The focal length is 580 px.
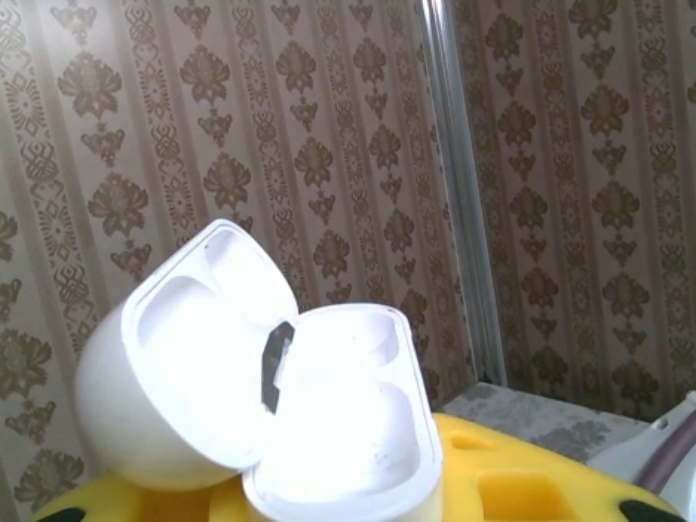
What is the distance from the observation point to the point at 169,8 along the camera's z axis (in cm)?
67.5

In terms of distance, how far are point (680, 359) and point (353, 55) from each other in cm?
63.8

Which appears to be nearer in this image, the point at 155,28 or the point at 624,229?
the point at 155,28

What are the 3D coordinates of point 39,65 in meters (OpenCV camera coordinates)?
(-0.325, -0.205, 0.590)

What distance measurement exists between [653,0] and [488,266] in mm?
479

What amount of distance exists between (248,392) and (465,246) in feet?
3.21

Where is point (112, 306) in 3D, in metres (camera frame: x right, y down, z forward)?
(-0.267, 0.051, 0.652)

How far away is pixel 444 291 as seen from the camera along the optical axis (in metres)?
1.01

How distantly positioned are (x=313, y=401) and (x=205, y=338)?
0.02 m

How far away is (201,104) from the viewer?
70.8cm

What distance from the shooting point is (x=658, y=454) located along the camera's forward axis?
8.52 inches

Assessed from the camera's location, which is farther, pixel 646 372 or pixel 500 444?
pixel 646 372

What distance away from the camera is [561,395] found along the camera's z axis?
0.99 meters

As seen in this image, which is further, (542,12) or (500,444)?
(542,12)

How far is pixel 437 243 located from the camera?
993mm

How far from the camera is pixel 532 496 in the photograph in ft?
0.23

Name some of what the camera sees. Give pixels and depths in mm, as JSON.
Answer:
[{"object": "wallpaper", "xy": [83, 51], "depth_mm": 617}, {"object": "open white charging case", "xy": [306, 436], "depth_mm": 67}]

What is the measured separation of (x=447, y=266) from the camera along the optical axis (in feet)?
3.32
